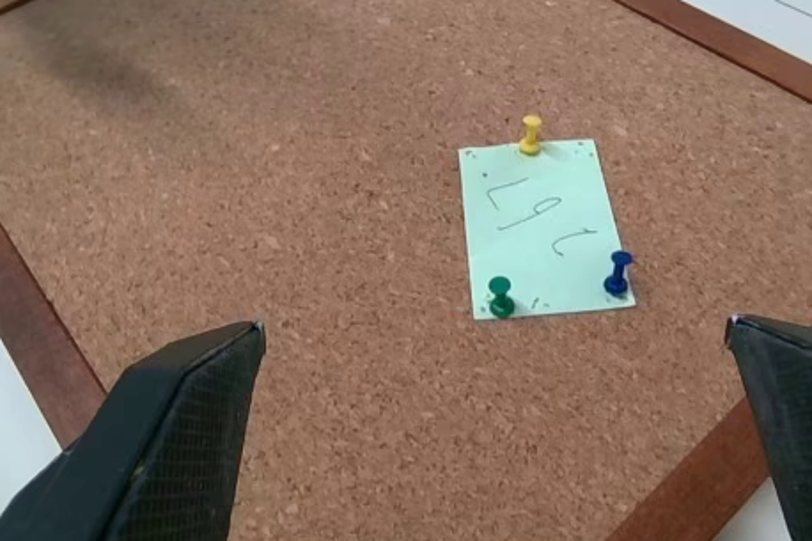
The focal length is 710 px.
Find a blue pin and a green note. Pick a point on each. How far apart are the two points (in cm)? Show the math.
Blue pin: at (617, 274), depth ≈ 22.0 cm
Green note: at (546, 229), depth ≈ 23.6 cm
Difference in the image plane ≈ 2.5 cm
Depth difference = 23.6 - 22.0 = 1.6 cm
Straight-line distance = √(difference in the image plane² + depth difference²) = √(2.5² + 1.6²) = 3.0 cm
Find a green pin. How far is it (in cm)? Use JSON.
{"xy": [502, 298], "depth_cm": 21.9}
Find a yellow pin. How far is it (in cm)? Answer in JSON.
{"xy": [529, 130], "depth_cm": 25.4}
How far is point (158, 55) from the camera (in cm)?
30.9
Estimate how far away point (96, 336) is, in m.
0.224
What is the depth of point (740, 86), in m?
0.272
